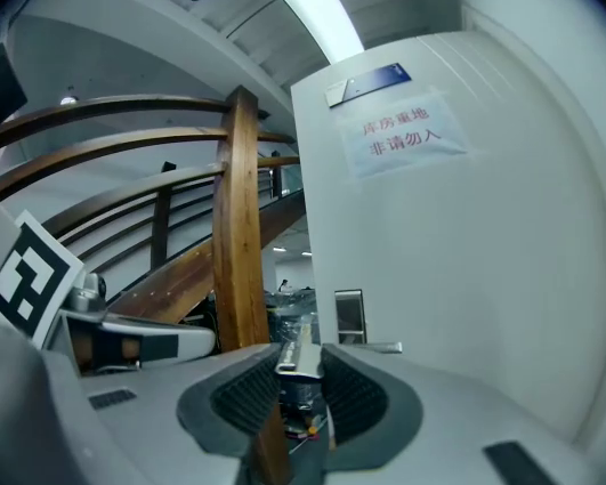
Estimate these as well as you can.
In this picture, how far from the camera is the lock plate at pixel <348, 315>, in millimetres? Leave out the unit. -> 387
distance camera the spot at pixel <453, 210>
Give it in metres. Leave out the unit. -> 0.300
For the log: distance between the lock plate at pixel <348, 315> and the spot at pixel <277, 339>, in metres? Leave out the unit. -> 0.771
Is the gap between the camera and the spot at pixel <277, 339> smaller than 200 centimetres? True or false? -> true
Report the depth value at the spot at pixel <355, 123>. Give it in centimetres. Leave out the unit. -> 44.7
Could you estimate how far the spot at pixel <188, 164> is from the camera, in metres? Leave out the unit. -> 1.812
